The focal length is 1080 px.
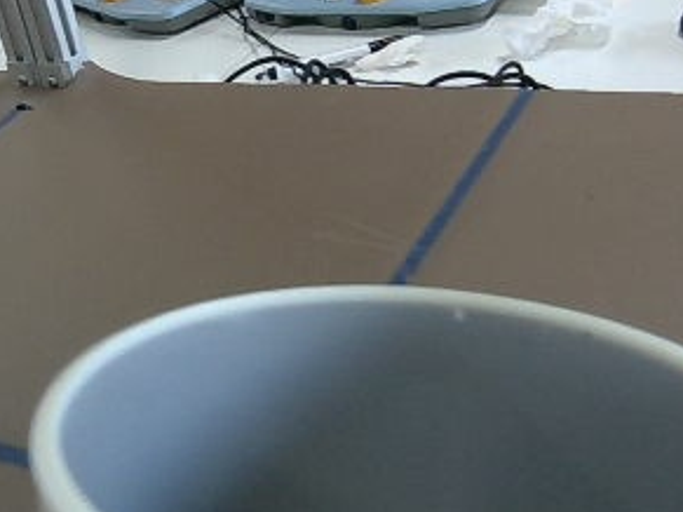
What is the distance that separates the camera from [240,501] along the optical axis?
0.491ft

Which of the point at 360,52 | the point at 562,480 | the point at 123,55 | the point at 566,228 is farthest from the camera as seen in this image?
the point at 123,55

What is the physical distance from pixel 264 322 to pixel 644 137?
0.550 metres

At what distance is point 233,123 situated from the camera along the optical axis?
773 mm

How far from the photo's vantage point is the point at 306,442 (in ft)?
0.494

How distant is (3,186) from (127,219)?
12.7 cm

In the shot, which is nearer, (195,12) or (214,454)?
(214,454)

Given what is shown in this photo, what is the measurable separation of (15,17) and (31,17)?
0.016 metres

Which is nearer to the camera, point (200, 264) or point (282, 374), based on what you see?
point (282, 374)

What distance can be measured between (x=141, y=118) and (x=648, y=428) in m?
0.705

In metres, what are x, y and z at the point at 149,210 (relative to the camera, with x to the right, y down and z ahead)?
(-0.123, -0.029, 0.684)

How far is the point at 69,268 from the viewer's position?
2.089ft

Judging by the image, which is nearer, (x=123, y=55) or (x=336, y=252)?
(x=336, y=252)

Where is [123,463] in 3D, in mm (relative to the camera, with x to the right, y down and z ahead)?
(-27, 26, 136)

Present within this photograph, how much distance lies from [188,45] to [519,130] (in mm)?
614

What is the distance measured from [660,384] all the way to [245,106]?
26.60 inches

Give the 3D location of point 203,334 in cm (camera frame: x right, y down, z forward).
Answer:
(-1.8, 1.0, 14.4)

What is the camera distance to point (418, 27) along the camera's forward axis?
1.124 m

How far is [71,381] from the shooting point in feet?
0.426

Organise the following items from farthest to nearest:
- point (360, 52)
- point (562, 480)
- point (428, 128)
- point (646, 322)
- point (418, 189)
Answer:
point (360, 52) > point (428, 128) > point (418, 189) > point (646, 322) > point (562, 480)

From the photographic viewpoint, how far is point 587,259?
0.563m

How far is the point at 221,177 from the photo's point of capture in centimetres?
70.5

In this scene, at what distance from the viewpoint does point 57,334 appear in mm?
580
